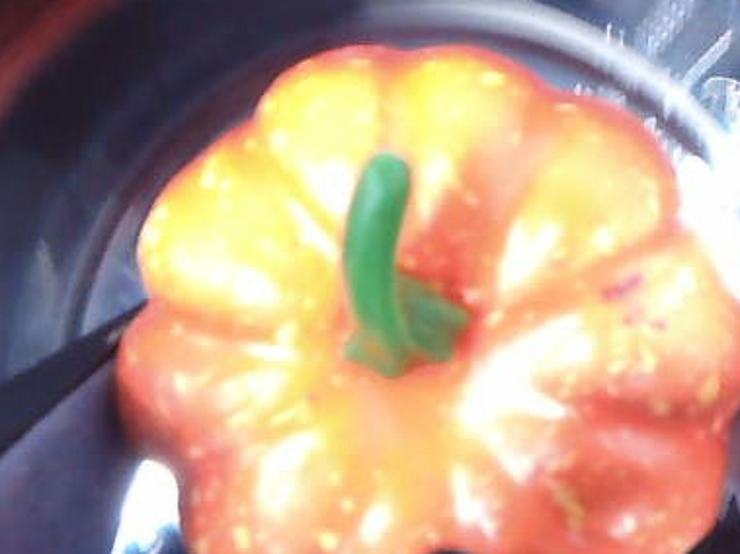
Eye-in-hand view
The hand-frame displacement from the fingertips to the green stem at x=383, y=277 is 1 cm left, 3 cm up and 4 cm back.
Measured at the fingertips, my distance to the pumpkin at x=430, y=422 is 4 cm.
